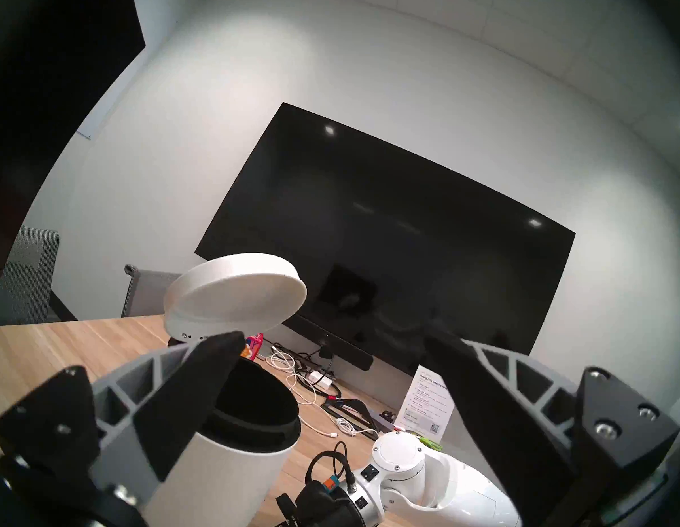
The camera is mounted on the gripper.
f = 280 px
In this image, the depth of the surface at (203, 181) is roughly 155 cm.
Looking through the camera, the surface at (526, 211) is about 123 cm away.
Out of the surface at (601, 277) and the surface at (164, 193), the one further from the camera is the surface at (164, 193).
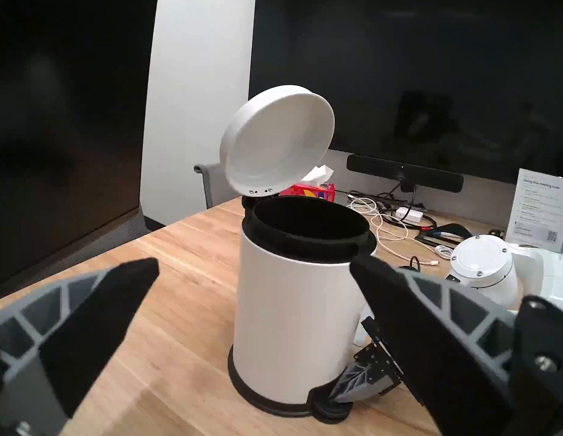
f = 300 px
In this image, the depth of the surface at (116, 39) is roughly 28 cm.
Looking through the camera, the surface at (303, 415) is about 38 cm away.
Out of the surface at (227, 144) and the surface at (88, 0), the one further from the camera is the surface at (227, 144).
